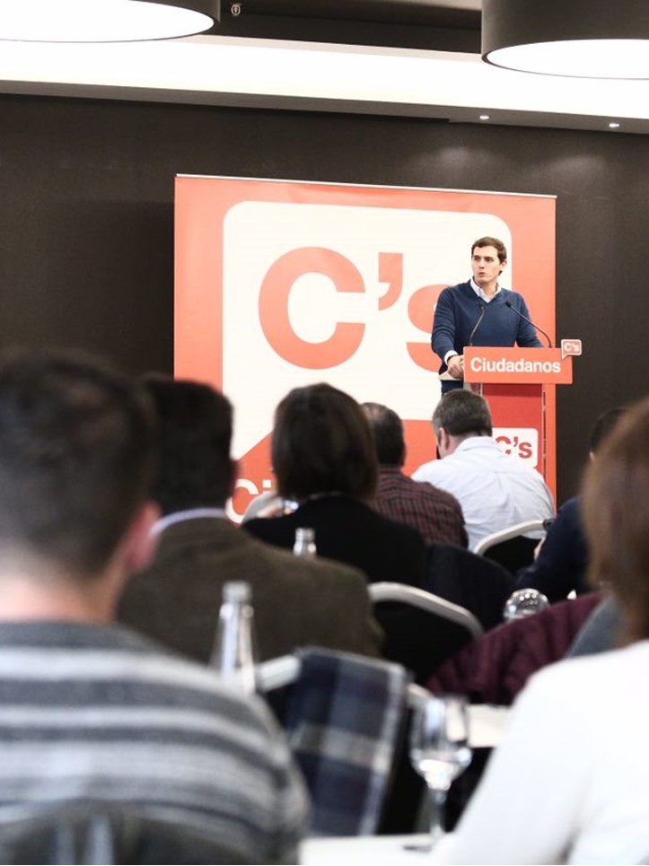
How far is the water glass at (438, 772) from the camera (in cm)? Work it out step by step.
Edge pixels: (427, 697), (441, 836)
Real span ≈ 18.1 cm
Span in pixels = √((441 − 427)² + (836 − 697)²) = 140 px
Focal length ≈ 1620 px
Distance from the camera = focal length × real span / span in pixels = 1620 × 18.1 / 140 = 209.4 cm
